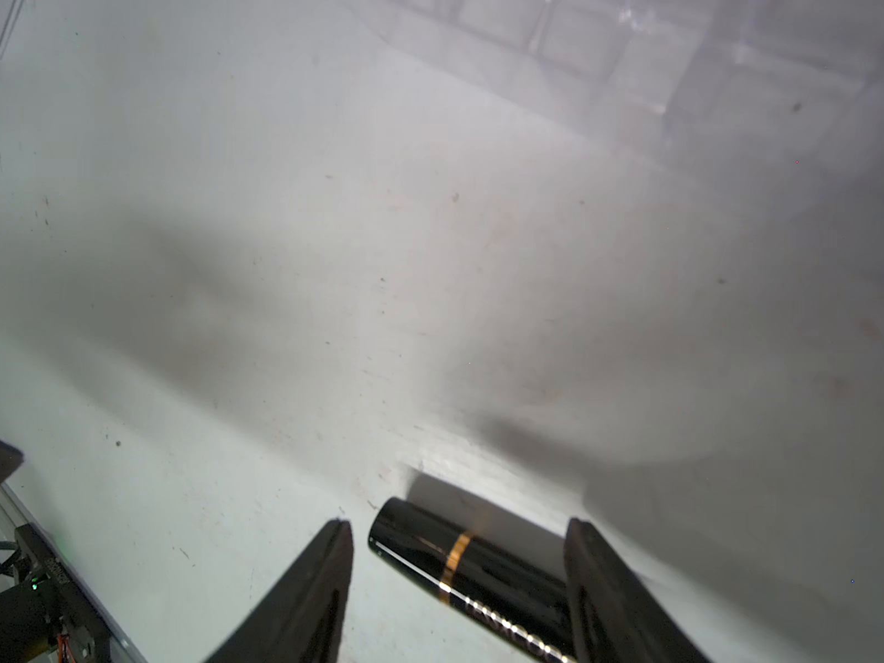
### In the end effector's frame, what displacement reaches the black lipstick tube? Answer in cm.
right by 0.4, then down by 1.8, then forward by 0.4

